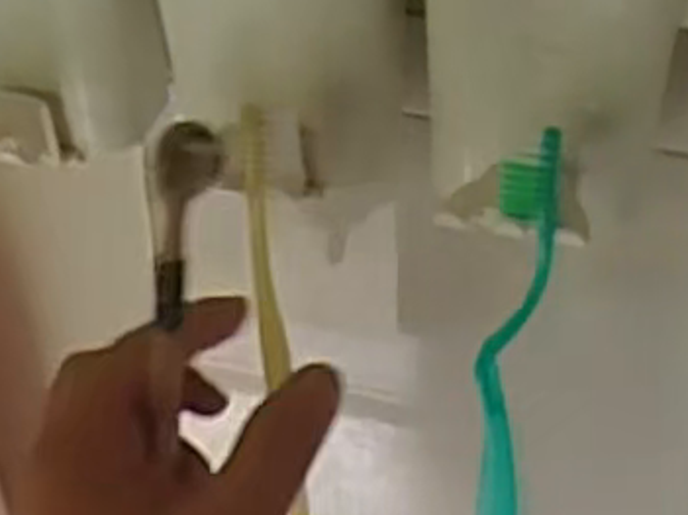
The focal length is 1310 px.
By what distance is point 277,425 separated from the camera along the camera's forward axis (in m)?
0.36

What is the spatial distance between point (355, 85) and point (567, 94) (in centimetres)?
6.4

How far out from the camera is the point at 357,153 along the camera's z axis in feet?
1.32

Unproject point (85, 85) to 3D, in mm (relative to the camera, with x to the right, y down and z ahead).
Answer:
(-78, -52, 408)

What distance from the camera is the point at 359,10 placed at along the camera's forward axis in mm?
369

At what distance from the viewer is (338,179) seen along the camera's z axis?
40.3 cm

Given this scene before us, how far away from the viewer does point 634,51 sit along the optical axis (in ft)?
1.15

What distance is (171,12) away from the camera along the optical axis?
0.38 meters

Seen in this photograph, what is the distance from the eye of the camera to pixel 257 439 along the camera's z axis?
0.36 metres

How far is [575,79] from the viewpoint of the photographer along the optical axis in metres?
0.35

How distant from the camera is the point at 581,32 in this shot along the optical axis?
0.35m

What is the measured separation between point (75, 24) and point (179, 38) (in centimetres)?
3.2

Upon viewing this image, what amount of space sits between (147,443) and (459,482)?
300 millimetres

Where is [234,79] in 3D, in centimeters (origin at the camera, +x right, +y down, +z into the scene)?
(-3.1, -5.1, 38.8)

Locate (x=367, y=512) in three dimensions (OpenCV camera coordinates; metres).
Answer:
(0.012, 0.129, 0.658)
